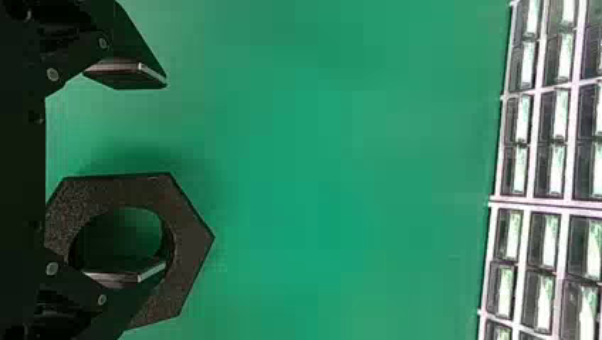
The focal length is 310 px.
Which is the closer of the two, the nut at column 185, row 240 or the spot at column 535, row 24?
the nut at column 185, row 240
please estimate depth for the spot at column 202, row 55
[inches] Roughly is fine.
9 in
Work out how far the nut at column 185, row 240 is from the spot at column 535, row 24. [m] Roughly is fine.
0.56 m
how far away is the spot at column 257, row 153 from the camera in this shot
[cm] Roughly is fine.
25 cm
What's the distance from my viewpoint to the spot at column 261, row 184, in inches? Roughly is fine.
10 in
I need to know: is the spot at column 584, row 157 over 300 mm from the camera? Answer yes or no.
yes
